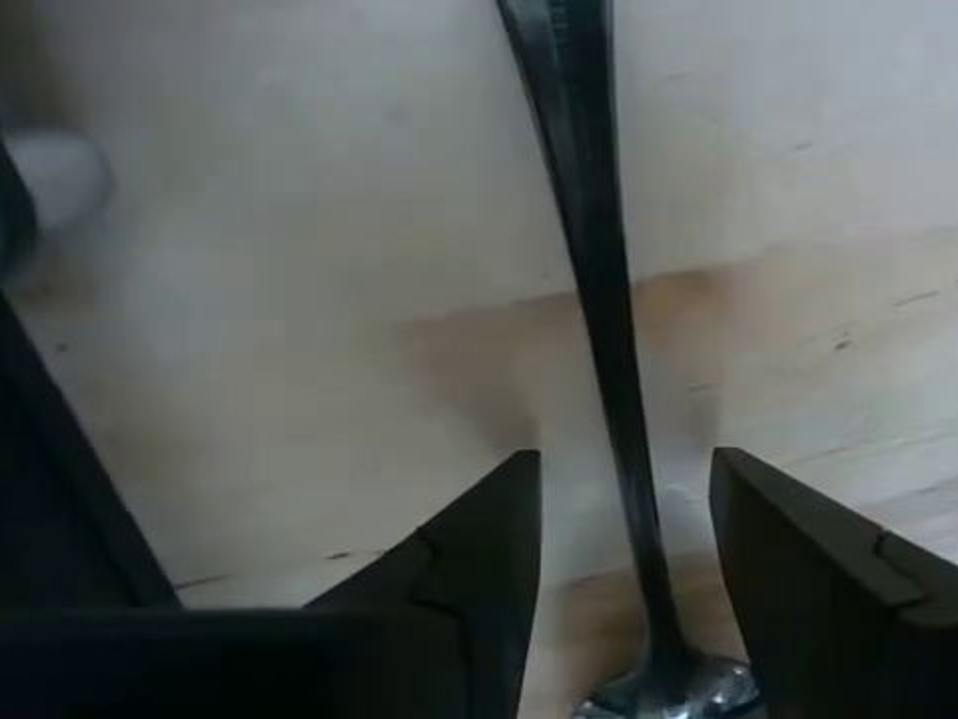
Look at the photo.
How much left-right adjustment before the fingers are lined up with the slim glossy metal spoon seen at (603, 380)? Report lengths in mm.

Left by 6 millimetres.

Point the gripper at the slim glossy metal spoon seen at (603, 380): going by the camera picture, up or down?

Up.

